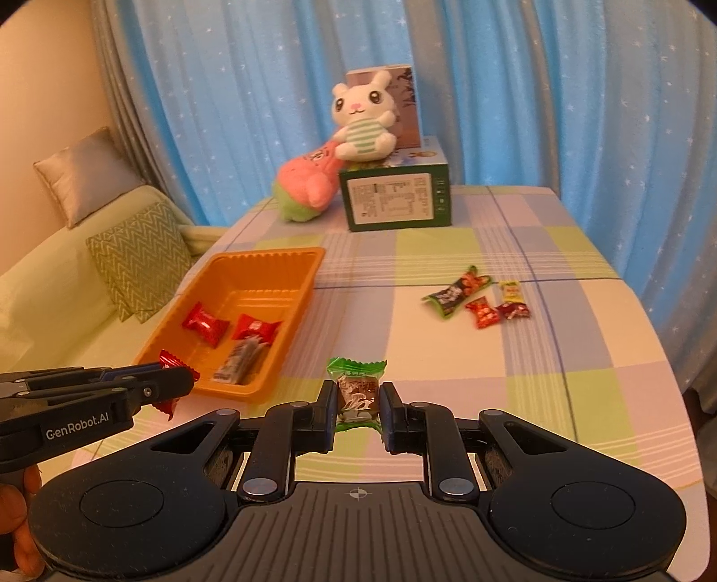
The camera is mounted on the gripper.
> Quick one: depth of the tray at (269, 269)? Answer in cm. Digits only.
53.4
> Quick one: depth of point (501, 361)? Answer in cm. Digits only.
37.2
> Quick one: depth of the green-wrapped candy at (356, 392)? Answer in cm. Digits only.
13.8
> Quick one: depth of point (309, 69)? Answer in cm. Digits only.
80.5
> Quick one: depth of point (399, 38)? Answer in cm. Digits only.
66.3
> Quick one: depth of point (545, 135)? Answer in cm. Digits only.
63.5
